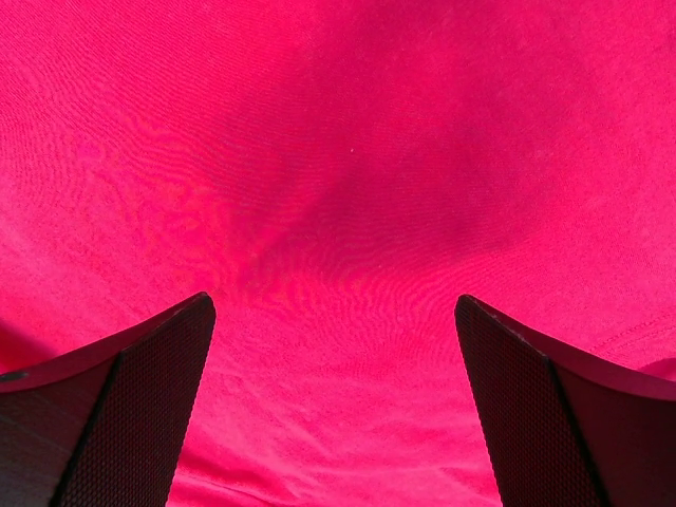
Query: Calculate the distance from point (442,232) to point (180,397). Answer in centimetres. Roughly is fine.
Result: 10 cm.
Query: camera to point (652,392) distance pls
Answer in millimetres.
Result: 64 mm.
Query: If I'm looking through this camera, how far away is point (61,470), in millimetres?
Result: 70 mm.
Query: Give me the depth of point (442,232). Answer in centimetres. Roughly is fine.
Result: 15 cm.
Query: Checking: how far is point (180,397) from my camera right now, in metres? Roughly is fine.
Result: 0.12 m.
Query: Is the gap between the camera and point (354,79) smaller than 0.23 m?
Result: Yes.
